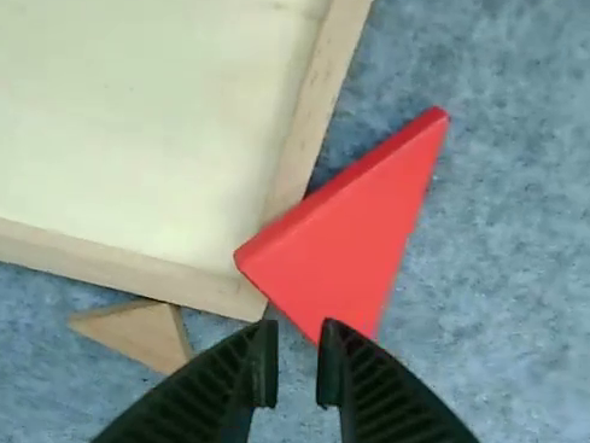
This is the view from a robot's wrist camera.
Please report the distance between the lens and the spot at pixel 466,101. Looking through the camera, the spot at pixel 466,101 is about 146 mm away.
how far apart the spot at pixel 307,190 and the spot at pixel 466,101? The spot at pixel 466,101 lies at a distance from the spot at pixel 307,190 of about 50 mm.
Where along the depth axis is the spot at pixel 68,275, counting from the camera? As far as I can tell, the spot at pixel 68,275 is 167 mm from the camera.
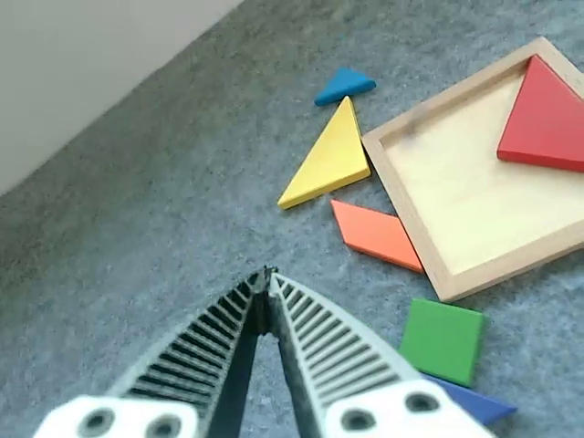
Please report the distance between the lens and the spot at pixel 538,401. Looking through the camera, the spot at pixel 538,401 is about 183 mm away.
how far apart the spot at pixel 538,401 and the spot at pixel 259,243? The spot at pixel 259,243 lies at a distance from the spot at pixel 538,401 of about 184 mm.
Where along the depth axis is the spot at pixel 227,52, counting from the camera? As far as I can tell, the spot at pixel 227,52 is 413 mm from the camera.
